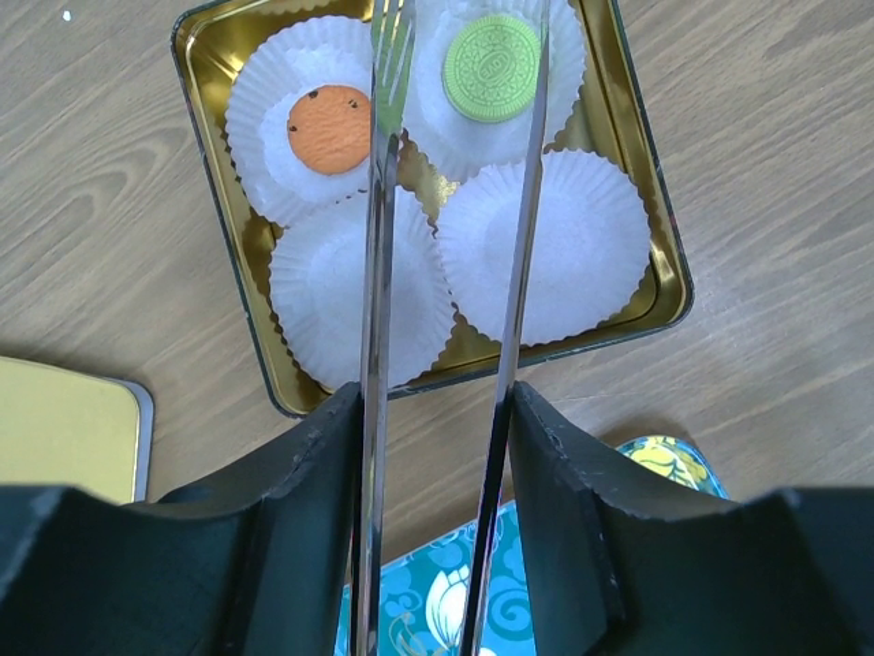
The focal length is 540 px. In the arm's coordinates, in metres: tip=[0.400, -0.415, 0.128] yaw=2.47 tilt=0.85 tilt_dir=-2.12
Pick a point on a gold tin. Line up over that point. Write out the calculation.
Gold tin: pixel (216, 34)
Where the gripper would land: (460, 369)
Offset right in the image ~ -0.110 m
Offset up in the image ~ 0.148 m
Image right, in the arm's axes = (cos(yaw), sin(yaw)) = (cos(2.47), sin(2.47)) = (-0.783, 0.622)
Image up, in the arm's axes = (-sin(yaw), cos(yaw)) = (-0.622, -0.783)
Move = offset right * image right + offset up * image up = -0.110 * (-0.783, 0.622) + 0.148 * (-0.622, -0.783) = (-0.006, -0.184) m
New position = tip + move = (0.400, -0.415) + (-0.006, -0.184) = (0.394, -0.599) m
Distance to move = sqrt((-0.006)**2 + (-0.184)**2) = 0.184 m
Already lined up (within 0.02 m)? 0.184 >= 0.02, so no
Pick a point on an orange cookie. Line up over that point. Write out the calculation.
Orange cookie: pixel (329, 122)
Where the gripper would land: (460, 369)
Offset right in the image ~ -0.062 m
Offset up in the image ~ 0.112 m
Image right, in the arm's axes = (cos(yaw), sin(yaw)) = (cos(2.47), sin(2.47)) = (-0.783, 0.622)
Image up, in the arm's axes = (-sin(yaw), cos(yaw)) = (-0.622, -0.783)
Move = offset right * image right + offset up * image up = -0.062 * (-0.783, 0.622) + 0.112 * (-0.622, -0.783) = (-0.021, -0.126) m
New position = tip + move = (0.400, -0.415) + (-0.021, -0.126) = (0.379, -0.541) m
Distance to move = sqrt((-0.021)**2 + (-0.126)**2) = 0.128 m
Already lined up (within 0.02 m)? 0.128 >= 0.02, so no
